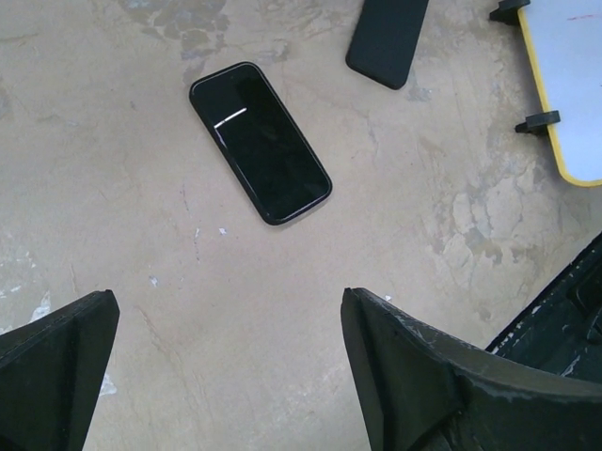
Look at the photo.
Compared with the fingertips, the black phone case at x=379, y=56 sits off to the side by 14.5 cm right.
In the pointing direction, the distance still to close between the jaws and the black phone case at x=379, y=56 is 34.5 cm.
